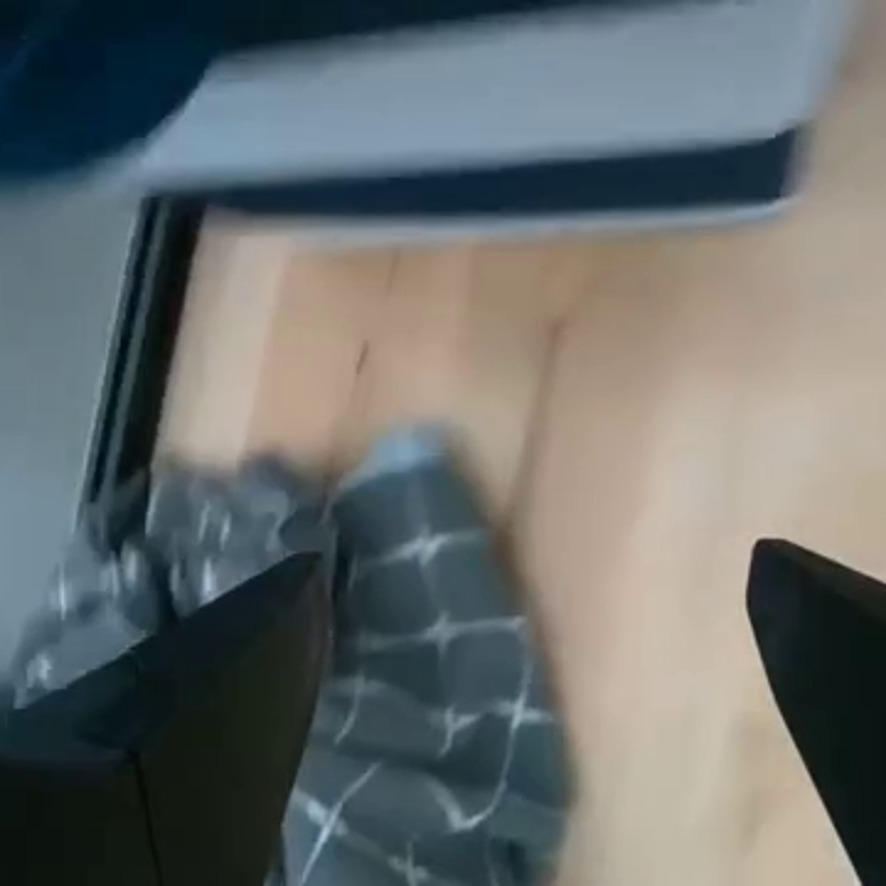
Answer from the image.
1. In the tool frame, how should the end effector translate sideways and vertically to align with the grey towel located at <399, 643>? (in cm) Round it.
left by 4, down by 12
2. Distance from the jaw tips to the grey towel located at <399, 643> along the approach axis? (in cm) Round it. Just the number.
16
